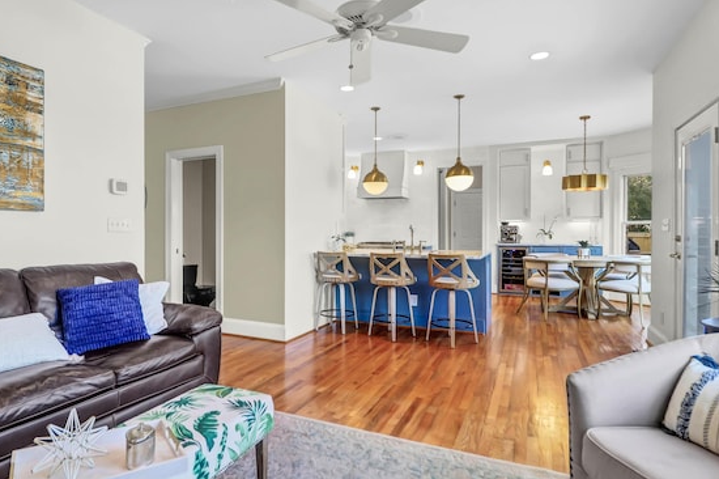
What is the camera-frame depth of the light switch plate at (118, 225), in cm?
331.4
